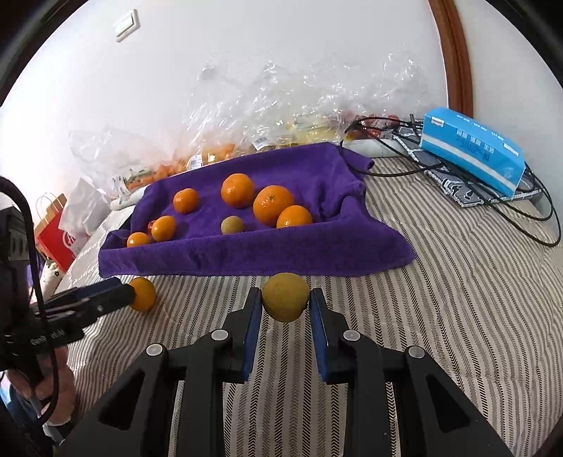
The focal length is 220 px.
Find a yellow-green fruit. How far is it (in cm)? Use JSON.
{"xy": [286, 297], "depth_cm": 11.0}
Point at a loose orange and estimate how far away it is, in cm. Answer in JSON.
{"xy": [142, 293], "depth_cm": 16.9}
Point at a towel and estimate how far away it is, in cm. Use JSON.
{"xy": [246, 246], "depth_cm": 17.4}
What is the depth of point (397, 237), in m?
0.162
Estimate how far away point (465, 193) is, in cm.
18.5
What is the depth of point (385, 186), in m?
0.249
